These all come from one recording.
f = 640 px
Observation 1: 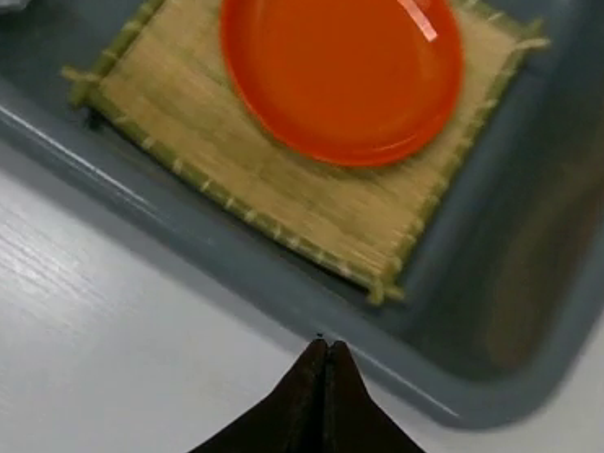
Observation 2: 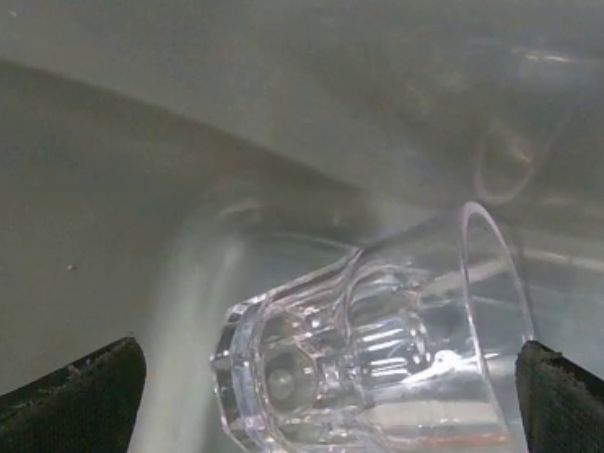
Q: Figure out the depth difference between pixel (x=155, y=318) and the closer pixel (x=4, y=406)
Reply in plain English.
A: Approximately 11.4 cm.
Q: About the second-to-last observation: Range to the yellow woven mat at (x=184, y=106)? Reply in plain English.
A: Estimated at 38.6 cm.
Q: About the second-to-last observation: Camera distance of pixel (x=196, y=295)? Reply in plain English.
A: 38.0 cm from the camera.
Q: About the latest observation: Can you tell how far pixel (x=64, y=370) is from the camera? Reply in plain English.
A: Maybe 12.1 cm.
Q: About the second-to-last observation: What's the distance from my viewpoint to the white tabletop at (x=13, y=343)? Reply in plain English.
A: 35.5 cm, roughly.
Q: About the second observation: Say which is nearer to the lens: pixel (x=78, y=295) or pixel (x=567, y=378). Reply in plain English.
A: Pixel (x=567, y=378), I think.
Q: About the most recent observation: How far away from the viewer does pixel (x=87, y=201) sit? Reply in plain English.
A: It's 16.6 cm away.
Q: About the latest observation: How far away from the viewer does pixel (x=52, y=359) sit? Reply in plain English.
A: Around 17.3 cm.
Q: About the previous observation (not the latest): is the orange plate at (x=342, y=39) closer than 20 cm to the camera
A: No
